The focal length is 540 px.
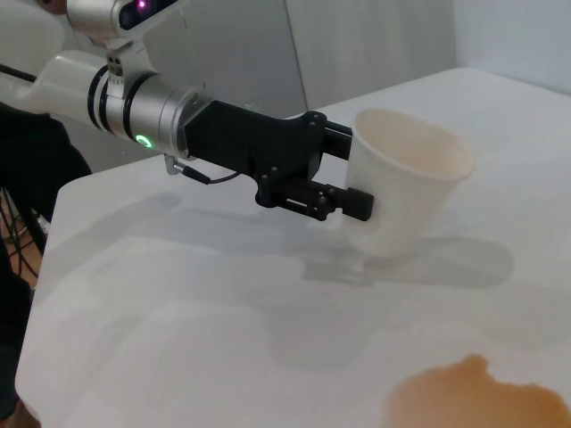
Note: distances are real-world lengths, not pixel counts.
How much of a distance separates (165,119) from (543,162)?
354mm

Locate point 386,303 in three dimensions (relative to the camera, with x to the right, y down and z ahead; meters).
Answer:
(0.067, 0.062, 0.379)

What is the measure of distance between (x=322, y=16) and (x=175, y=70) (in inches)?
22.88

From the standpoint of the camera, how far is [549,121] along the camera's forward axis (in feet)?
1.94

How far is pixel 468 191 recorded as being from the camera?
1.626 ft

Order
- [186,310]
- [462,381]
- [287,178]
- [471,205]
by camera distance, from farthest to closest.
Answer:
[471,205] → [186,310] → [287,178] → [462,381]

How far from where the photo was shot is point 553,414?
10.87 inches

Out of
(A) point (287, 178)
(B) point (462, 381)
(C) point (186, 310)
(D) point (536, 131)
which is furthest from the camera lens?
(D) point (536, 131)

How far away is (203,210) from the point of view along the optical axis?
1.853 ft

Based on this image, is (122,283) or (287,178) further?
(122,283)

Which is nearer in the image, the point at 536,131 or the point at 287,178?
the point at 287,178

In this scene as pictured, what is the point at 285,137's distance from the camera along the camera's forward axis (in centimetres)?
36.1

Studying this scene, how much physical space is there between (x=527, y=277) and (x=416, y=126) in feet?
0.43

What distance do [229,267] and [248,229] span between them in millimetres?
62

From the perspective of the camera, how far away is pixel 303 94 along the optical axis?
2.05 meters

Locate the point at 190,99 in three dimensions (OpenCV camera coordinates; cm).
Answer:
(-7.0, -8.0, 37.5)

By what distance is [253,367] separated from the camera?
348 millimetres

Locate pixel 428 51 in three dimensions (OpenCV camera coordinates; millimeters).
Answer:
(296, -355, 1175)

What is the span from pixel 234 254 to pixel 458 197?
0.21m

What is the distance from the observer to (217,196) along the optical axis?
590mm

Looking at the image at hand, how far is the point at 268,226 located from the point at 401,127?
0.568 ft

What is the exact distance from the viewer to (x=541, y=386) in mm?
294

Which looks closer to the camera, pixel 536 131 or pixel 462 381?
pixel 462 381
